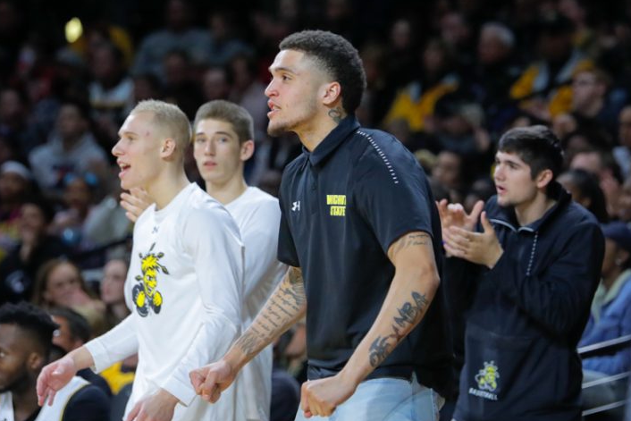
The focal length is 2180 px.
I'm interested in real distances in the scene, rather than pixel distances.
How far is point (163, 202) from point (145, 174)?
140mm

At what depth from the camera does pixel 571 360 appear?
9155mm

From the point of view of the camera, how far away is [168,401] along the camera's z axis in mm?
7565

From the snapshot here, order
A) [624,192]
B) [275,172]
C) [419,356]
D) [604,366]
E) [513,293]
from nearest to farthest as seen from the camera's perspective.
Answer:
[419,356], [513,293], [604,366], [624,192], [275,172]

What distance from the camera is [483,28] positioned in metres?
20.4

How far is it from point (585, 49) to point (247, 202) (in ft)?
31.2

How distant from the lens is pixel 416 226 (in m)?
6.56

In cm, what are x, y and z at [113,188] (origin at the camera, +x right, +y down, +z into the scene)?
(-190, -21, 2043)

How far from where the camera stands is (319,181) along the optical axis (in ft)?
23.8

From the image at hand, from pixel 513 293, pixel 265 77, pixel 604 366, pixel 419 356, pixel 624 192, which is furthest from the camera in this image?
pixel 265 77

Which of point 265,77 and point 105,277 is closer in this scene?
point 105,277

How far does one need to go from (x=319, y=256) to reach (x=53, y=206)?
42.6 ft

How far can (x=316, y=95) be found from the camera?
742 centimetres

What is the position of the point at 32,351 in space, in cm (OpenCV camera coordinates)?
(-137, 68, 1058)

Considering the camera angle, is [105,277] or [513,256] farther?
[105,277]

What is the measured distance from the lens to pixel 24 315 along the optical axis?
10689mm

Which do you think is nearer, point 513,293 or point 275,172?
point 513,293

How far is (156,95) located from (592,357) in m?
11.6

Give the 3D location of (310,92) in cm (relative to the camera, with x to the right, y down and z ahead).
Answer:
(-2, -40, 742)

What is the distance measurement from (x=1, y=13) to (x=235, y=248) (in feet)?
59.1

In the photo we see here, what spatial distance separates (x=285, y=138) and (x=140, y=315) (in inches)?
432

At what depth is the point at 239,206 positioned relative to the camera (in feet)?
33.9

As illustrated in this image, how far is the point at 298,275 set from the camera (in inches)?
308
